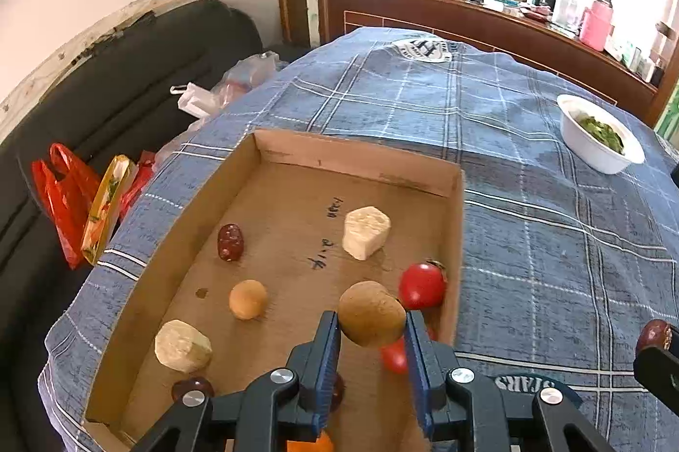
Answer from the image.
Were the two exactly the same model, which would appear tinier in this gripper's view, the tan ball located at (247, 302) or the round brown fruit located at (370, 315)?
the tan ball
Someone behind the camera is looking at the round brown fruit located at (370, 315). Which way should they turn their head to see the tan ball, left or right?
left
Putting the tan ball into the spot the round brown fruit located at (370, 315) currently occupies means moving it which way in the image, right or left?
right
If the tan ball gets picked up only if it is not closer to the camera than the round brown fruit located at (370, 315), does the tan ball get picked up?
yes
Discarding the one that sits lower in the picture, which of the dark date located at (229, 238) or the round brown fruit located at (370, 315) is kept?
the dark date
